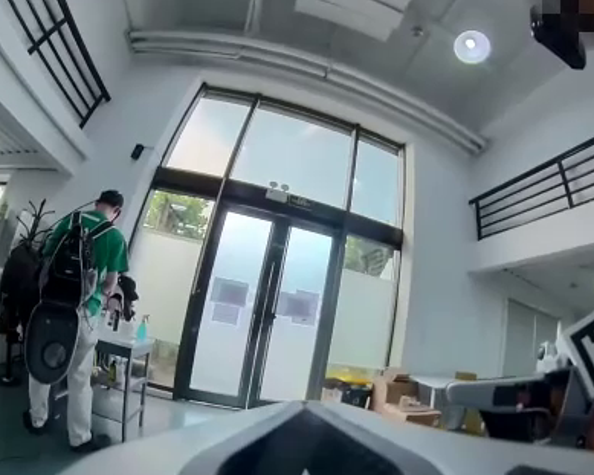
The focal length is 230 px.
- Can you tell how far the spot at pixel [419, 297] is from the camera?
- Depth: 8.6 feet.
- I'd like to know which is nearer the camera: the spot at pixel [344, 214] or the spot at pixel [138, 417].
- It looks like the spot at pixel [138, 417] is nearer.
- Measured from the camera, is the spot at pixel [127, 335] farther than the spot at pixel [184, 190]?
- nope
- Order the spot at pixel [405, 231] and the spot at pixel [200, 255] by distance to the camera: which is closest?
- The spot at pixel [200, 255].
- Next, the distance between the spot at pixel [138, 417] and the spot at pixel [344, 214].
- I'd say 10.4 feet.
